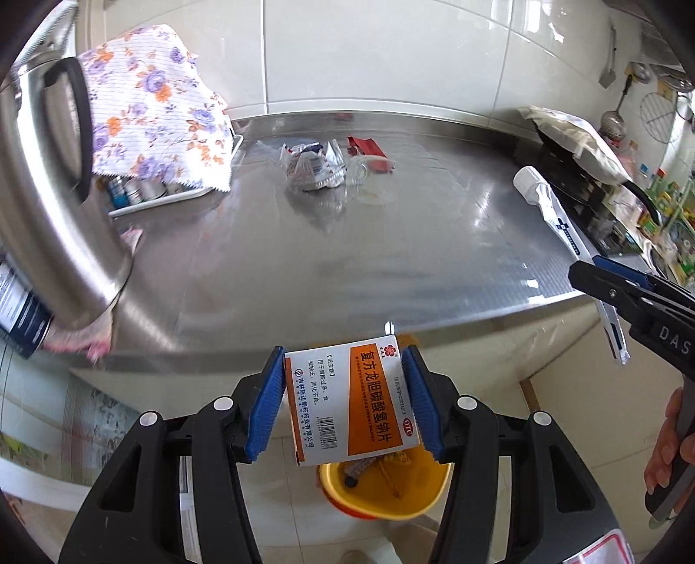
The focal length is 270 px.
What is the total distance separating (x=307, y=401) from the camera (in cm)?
9.8

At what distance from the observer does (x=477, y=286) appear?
0.845ft

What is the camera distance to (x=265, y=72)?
409 millimetres

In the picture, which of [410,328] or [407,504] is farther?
[407,504]

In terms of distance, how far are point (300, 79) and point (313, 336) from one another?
53.6cm

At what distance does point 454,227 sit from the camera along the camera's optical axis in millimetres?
320

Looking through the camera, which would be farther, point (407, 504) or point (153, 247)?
point (407, 504)

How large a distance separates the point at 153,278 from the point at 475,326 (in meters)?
0.352

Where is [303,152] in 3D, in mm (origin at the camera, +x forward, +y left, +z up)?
(312, 55, 173)

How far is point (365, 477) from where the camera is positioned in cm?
51.4

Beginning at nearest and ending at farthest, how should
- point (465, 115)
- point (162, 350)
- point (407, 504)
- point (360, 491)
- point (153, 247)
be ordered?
point (162, 350), point (153, 247), point (407, 504), point (360, 491), point (465, 115)

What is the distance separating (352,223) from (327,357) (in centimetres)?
23.1

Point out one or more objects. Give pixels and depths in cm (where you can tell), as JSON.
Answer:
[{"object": "yellow bin", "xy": [387, 490], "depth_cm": 47.5}, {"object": "red wrapper", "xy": [367, 148], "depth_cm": 45.6}, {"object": "floral cloth", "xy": [152, 109], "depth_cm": 27.1}, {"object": "steel kettle", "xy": [48, 208]}, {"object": "tube", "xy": [560, 230], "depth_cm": 14.7}, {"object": "steel counter", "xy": [391, 260], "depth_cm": 27.4}]

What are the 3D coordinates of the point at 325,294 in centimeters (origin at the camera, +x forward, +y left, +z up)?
(24.3, 1.8, -0.9)

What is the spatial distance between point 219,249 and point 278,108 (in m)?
0.407

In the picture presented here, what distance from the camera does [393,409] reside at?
0.094 metres

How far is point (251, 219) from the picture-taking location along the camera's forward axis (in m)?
0.312

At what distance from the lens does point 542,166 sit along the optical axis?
489 millimetres
